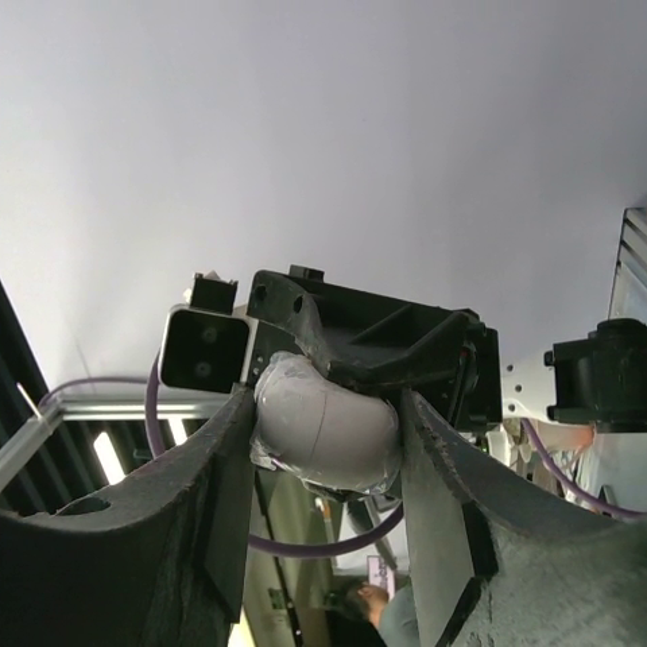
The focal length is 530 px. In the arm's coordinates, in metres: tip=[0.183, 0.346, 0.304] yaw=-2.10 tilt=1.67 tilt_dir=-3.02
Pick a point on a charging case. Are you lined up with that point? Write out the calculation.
Charging case: at (320, 425)
Where the gripper would land if lowered straight down: right of the image
Offset right in the image ≈ -0.021 m
Offset up in the image ≈ 0.004 m
Image right, in the arm's axes = (cos(yaw), sin(yaw)) = (cos(-2.10), sin(-2.10)) = (-0.505, -0.863)
Image up, in the arm's axes = (-sin(yaw), cos(yaw)) = (0.863, -0.505)
Move = offset right × image right + offset up × image up = -0.021 × (-0.505, -0.863) + 0.004 × (0.863, -0.505) = (0.014, 0.016) m
New position = tip + move = (0.183, 0.346) + (0.014, 0.016) = (0.197, 0.362) m
Distance to move = √(0.014² + 0.016²) = 0.021 m
Lined up (within 0.02 m)? 0.021 ≥ 0.02, so no
